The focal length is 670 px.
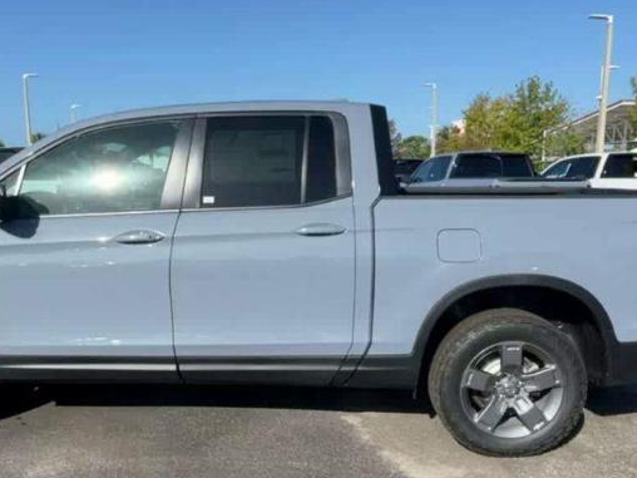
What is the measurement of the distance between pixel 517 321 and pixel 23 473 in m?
2.70

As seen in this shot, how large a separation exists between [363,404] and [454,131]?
219 feet

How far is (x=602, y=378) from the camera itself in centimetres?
380

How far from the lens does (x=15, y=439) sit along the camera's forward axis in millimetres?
3734

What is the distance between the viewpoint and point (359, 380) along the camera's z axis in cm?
367

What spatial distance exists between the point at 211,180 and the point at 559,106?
39993 millimetres

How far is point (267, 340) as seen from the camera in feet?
11.7

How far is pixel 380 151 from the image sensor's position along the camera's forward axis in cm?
376

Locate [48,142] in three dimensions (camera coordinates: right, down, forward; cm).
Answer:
(-153, -55, 372)

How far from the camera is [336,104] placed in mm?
3829

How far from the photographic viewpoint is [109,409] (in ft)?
14.0

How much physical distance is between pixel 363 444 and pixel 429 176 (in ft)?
40.9

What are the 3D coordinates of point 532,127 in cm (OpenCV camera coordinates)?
(1188, -621, 3990)

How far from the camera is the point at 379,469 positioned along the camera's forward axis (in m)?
3.53

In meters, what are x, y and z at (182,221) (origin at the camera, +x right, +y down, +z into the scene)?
(-0.73, -0.09, 3.56)

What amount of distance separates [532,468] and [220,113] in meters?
2.54

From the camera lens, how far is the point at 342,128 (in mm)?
3749

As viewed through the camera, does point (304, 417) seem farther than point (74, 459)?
Yes

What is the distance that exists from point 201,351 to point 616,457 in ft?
7.63
